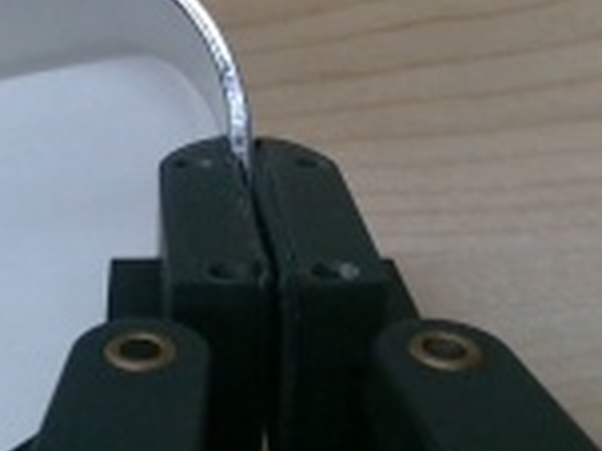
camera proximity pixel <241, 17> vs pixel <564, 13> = pixel <564, 13>
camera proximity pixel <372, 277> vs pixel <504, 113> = pixel <372, 277>
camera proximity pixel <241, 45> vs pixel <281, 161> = pixel <281, 161>
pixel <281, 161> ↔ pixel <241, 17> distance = 9.9 cm
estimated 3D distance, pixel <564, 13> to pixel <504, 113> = 2.2 cm
